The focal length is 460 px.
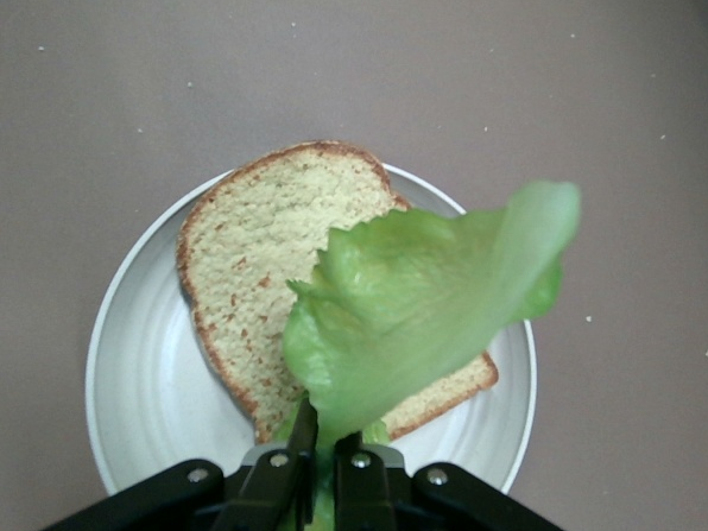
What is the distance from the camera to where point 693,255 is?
0.934 ft

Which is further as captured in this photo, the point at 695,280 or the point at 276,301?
the point at 695,280

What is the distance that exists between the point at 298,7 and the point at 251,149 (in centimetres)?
9.2

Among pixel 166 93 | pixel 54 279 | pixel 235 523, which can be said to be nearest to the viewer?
pixel 235 523

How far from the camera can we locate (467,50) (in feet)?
0.914

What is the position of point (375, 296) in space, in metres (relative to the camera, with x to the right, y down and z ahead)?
(0.006, 0.009, 0.127)

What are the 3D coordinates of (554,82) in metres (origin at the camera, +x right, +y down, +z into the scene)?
(0.128, -0.117, 0.287)

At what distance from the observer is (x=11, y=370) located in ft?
0.674

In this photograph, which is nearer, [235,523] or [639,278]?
[235,523]

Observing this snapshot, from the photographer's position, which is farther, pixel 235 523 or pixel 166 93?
pixel 166 93

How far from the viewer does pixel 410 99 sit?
0.869 ft

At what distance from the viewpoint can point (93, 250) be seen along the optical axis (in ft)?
0.717

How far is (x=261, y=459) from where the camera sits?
120mm

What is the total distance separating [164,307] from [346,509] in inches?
5.49

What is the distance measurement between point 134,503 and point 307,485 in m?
0.044

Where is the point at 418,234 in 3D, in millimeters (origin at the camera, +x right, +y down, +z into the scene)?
(18, -9, 131)

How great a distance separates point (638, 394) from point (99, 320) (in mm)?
283

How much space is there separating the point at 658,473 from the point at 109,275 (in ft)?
1.021

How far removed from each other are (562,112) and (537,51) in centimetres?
4.3

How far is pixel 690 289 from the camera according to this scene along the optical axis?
28.0 cm

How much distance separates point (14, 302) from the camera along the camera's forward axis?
0.689 feet

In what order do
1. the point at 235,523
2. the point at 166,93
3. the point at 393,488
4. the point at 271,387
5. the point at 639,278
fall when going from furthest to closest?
1. the point at 639,278
2. the point at 166,93
3. the point at 271,387
4. the point at 393,488
5. the point at 235,523

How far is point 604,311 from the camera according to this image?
266 millimetres
